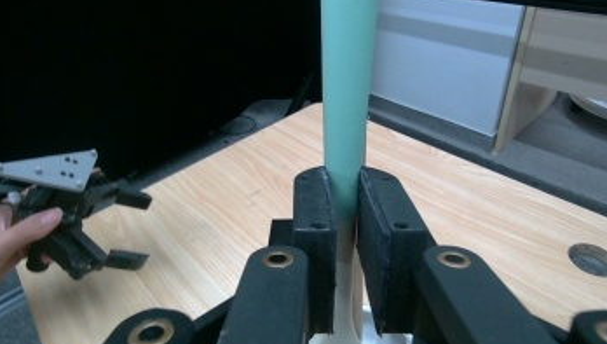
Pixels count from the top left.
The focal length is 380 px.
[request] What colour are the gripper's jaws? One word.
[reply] Black
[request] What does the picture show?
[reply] A black gripper holds an upright teal rod-like object above a light wooden table, while a hand holds another black gripper at the left.
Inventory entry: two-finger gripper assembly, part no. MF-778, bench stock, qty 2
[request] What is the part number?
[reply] MF-778
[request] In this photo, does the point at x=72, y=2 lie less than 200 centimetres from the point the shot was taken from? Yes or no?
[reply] yes
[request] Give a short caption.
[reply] Gripper holding a teal handle
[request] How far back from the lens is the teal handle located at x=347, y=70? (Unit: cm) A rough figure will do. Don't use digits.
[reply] eight centimetres
